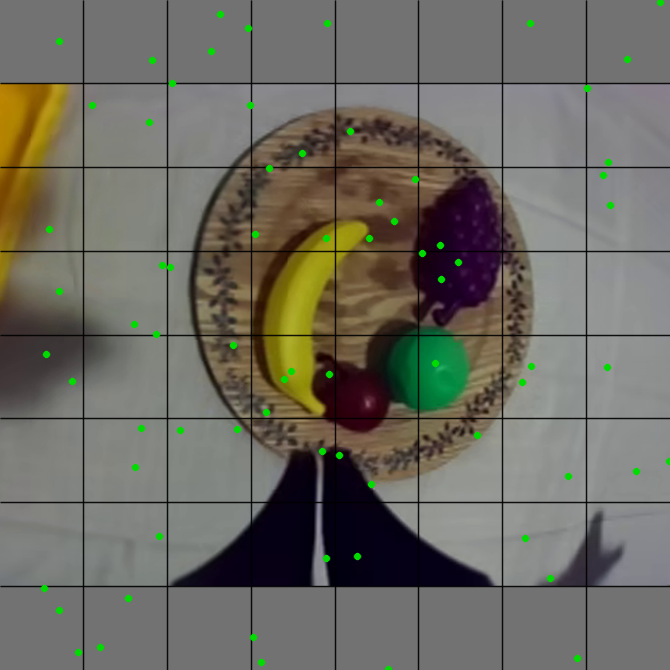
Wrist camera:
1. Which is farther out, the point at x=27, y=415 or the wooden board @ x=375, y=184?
wooden board @ x=375, y=184
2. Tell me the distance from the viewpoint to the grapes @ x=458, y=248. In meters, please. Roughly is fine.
0.43
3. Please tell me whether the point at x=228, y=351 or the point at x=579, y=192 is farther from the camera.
point at x=579, y=192
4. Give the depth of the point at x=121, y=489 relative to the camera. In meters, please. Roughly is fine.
0.36
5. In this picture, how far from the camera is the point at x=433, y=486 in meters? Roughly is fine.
0.47
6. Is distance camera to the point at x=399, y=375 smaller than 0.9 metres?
yes
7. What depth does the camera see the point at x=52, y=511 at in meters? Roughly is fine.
0.34
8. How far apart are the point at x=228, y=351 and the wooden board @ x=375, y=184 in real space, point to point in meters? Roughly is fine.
0.19
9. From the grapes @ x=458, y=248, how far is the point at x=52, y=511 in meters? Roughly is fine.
0.40
